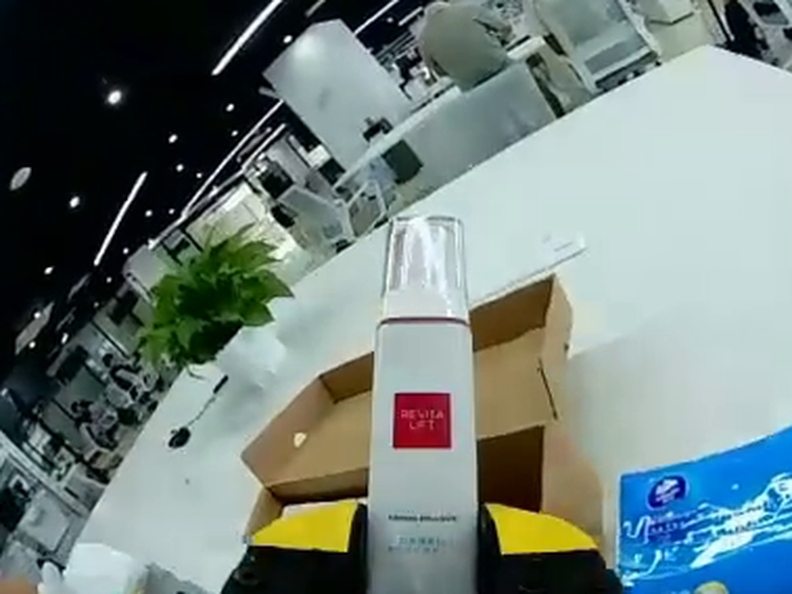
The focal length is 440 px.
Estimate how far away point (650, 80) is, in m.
0.78
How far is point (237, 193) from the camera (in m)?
5.73
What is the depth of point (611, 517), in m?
0.25
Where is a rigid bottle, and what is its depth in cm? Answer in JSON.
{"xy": [423, 427], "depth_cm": 11.0}
